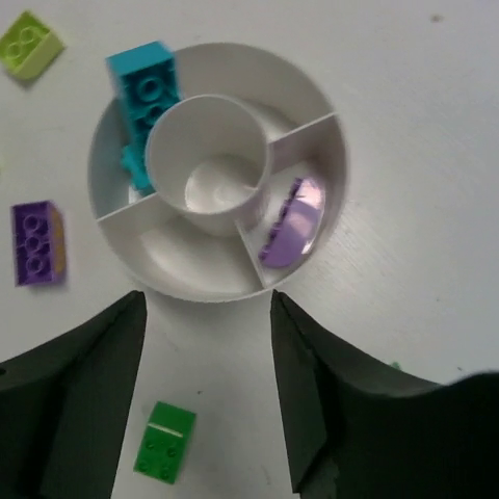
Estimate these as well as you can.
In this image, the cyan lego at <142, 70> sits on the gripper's left.
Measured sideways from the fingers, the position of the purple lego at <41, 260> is 13.5 centimetres left.
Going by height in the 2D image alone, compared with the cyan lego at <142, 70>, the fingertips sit lower.
